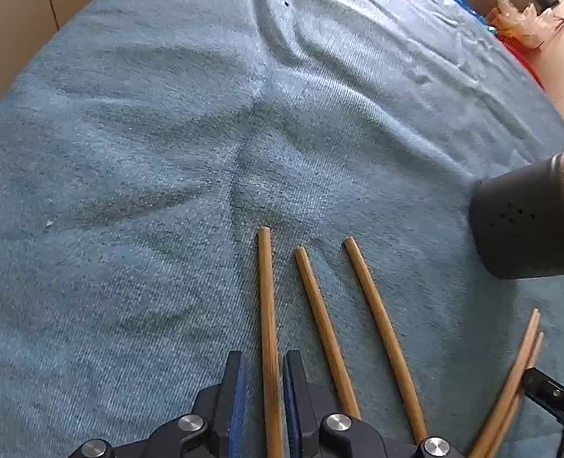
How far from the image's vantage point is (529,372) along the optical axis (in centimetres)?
17.8

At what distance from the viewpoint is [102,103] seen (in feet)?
0.438

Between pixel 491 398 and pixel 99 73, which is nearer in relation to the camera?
pixel 99 73

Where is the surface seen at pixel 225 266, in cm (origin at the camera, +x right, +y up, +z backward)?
(-2.4, -1.6, -13.5)

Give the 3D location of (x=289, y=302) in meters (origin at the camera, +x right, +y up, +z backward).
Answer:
(0.003, -0.033, -0.139)

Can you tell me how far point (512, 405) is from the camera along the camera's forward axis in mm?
170

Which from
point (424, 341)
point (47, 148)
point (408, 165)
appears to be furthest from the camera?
point (408, 165)

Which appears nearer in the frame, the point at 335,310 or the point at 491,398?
the point at 335,310

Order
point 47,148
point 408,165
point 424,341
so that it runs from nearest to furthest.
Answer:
point 47,148 → point 424,341 → point 408,165

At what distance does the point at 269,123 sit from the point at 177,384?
0.132 meters

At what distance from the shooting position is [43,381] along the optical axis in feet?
0.312

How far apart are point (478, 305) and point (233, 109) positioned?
193 mm

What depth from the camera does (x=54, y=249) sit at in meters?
0.111

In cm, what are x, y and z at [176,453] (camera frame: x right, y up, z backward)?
(-2.4, -5.0, -5.6)

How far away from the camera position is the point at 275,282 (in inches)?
5.50

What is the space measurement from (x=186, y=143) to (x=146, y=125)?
0.023 m

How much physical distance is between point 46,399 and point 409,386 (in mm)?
177

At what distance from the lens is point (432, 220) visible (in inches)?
7.11

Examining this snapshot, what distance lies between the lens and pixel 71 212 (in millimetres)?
117

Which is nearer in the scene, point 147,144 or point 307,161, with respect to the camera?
point 147,144

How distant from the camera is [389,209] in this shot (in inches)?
6.72

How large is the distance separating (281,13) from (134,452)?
0.808 feet

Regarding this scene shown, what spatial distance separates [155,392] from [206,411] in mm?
50
